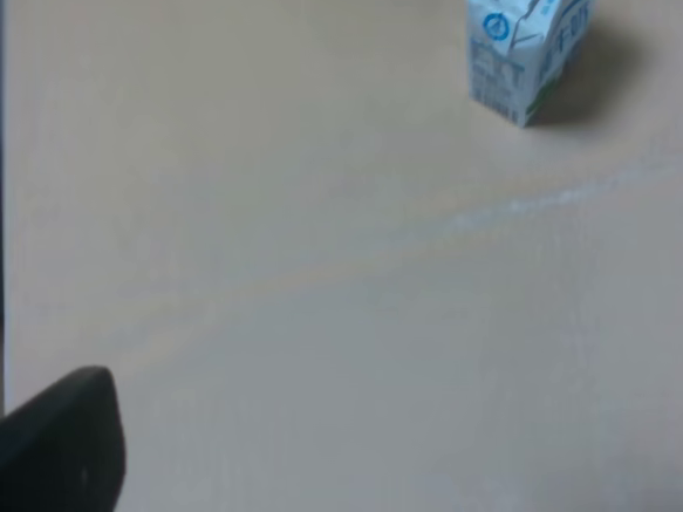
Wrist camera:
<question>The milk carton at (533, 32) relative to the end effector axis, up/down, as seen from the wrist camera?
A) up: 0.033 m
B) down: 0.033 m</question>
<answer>A</answer>
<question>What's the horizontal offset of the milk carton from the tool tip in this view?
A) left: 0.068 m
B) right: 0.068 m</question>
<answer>B</answer>
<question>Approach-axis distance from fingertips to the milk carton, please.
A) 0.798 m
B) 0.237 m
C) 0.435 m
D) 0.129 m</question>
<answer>B</answer>
